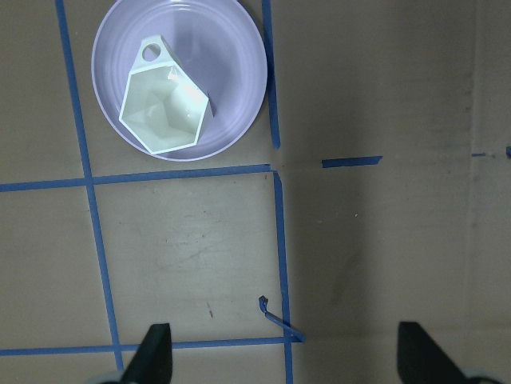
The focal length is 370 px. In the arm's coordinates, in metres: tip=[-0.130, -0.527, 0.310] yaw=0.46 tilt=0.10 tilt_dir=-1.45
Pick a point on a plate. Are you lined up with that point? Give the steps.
Plate: at (232, 48)
Spot straight below the gripper: (276, 188)
Gap right in the picture ≈ -0.051 m
Gap up in the picture ≈ 0.167 m
Picture right, in the arm's axes = (cos(yaw), sin(yaw)) = (cos(0.46), sin(0.46)) = (0.896, 0.444)
Picture up, in the arm's axes = (-sin(yaw), cos(yaw)) = (-0.444, 0.896)
Move = gap right × picture right + gap up × picture up = -0.051 × (0.896, 0.444) + 0.167 × (-0.444, 0.896) = (-0.120, 0.127) m
New position = tip + move = (-0.130, -0.527) + (-0.120, 0.127) = (-0.250, -0.400) m
Length of the move = √((-0.120)² + 0.127²) = 0.175 m
Lined up (within 0.02 m)? 0.175 ≥ 0.02, so no
